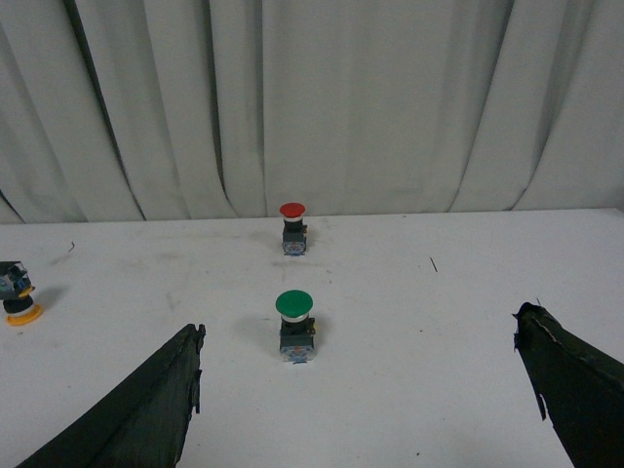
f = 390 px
Q: Suppose a depth sensor read the red button near [291, 210] as exactly as far away as the green button near [293, 304], and the reading for the green button near [293, 304] was accurate. Was the reading for the red button near [291, 210] too low or too high?
A: Too low
Q: Would the camera flash's light be weaker by the time it reached the red button near [291, 210] than at the green button near [293, 304]?
A: Yes
